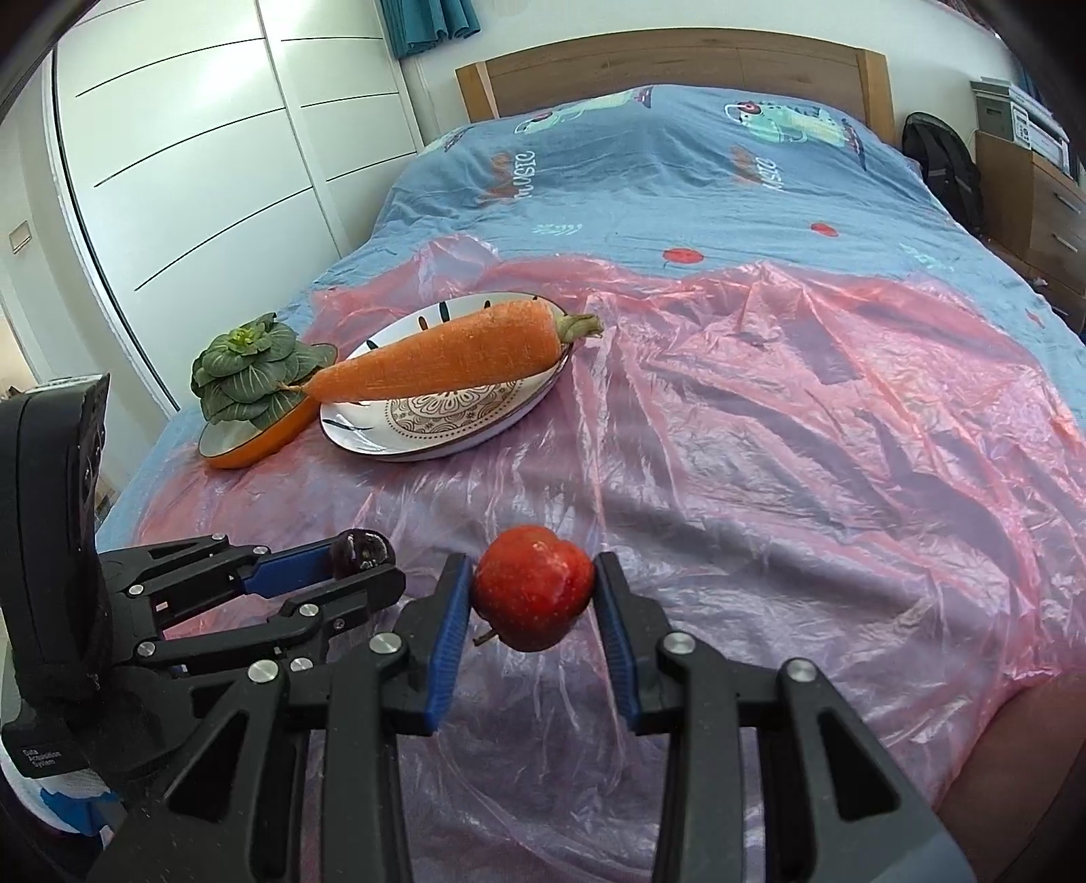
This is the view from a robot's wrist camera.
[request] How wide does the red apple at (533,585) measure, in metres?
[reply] That'd be about 0.031 metres.
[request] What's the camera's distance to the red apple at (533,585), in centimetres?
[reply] The depth is 10.2 centimetres.
